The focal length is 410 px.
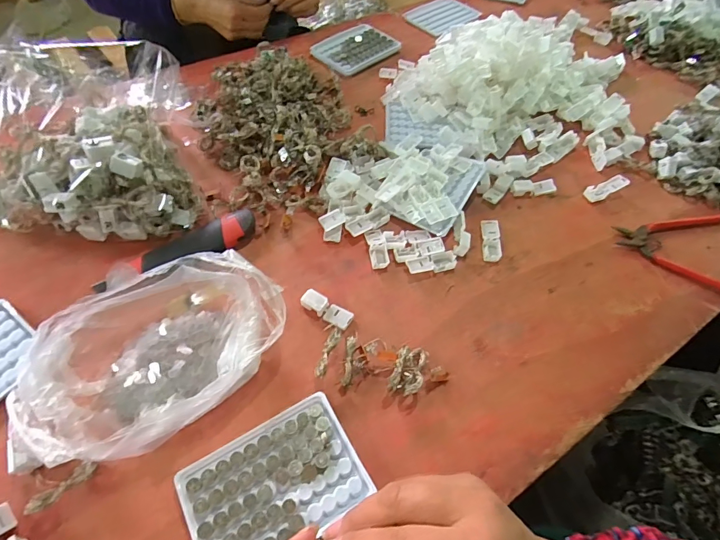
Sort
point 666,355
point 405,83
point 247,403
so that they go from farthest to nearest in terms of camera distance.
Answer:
point 405,83, point 666,355, point 247,403

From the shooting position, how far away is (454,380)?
38.4 centimetres

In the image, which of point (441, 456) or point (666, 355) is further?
point (666, 355)

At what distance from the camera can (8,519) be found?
0.310m

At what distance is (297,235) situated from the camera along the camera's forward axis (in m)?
0.477

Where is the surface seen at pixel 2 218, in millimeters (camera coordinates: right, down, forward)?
(-373, -54, 434)

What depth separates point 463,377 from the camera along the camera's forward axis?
384mm

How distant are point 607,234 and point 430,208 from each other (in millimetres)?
215

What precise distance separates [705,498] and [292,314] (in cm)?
70.7

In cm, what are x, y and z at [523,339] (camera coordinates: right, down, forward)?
(16.5, 6.9, 41.5)

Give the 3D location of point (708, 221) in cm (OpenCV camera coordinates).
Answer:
(43.5, -6.0, 50.8)

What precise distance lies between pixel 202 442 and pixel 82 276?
221 mm

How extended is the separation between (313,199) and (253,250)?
9.5 centimetres

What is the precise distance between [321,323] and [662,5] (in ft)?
2.796

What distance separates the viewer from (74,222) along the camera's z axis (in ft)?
1.400

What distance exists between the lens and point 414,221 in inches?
19.05

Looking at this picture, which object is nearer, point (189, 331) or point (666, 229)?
point (189, 331)

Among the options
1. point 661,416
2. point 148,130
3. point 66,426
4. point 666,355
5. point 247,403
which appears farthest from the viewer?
point 661,416

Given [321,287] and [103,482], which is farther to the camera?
[321,287]

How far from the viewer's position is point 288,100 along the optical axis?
1.881 feet

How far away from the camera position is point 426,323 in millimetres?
417

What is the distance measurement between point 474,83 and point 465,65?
0.116 feet

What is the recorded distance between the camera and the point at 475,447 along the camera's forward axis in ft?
1.163
